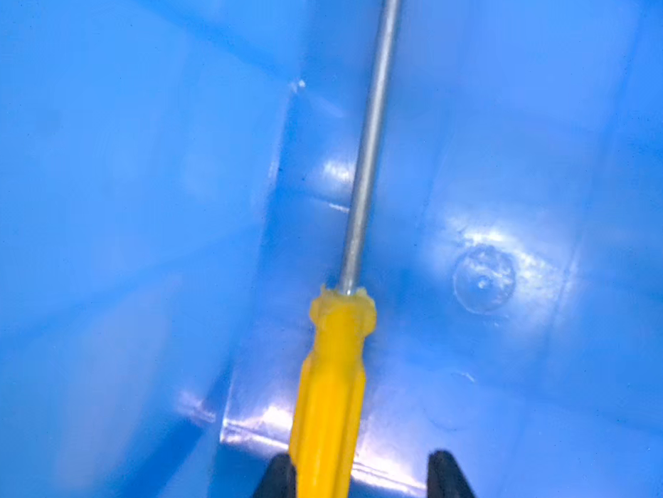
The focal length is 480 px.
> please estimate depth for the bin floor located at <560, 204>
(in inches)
About 5.1 in.
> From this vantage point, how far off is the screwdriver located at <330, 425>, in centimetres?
Close to 13.2 cm.
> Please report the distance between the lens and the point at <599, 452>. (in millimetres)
It's 140 mm away.
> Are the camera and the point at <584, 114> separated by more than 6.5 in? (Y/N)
N
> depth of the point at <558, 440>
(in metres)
It's about 0.141 m away.
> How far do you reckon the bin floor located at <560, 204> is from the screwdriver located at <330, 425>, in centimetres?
My estimate is 8.3 cm.
